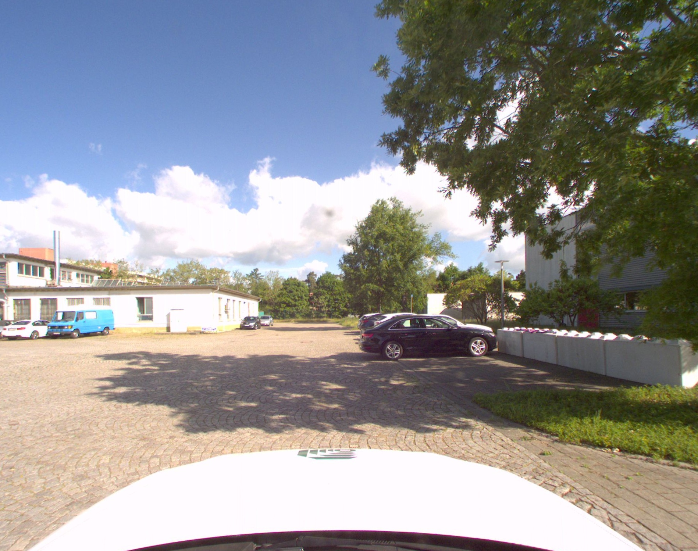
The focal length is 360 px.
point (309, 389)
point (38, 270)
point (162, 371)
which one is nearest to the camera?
point (309, 389)

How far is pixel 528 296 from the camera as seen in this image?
2105 cm

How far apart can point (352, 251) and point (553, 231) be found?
85.4 ft

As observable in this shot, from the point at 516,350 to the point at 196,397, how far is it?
9.81 m

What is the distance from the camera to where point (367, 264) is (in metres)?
31.3

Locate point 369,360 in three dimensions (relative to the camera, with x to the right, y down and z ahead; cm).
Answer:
(67, 290, 1211)

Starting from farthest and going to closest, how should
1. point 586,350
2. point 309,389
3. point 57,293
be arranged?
1. point 57,293
2. point 586,350
3. point 309,389

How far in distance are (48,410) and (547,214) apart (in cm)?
979

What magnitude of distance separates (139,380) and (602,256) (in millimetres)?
10802

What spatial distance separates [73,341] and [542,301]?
2979 centimetres

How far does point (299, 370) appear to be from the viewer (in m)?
10.3

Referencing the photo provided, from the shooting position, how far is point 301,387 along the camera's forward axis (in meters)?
7.63

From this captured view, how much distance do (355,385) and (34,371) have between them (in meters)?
11.0

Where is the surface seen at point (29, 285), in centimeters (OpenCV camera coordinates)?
(-3106, 95, 3236)

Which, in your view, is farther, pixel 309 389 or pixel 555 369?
pixel 555 369

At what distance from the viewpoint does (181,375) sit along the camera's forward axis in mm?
10140

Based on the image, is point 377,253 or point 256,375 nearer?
point 256,375

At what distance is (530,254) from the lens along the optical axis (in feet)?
102

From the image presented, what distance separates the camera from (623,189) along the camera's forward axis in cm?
372

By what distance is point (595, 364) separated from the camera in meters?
8.47

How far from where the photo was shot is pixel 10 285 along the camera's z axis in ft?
99.2

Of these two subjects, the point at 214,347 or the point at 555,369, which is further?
the point at 214,347

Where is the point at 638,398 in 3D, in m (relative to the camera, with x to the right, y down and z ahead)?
(4.47, 1.92, 5.76)
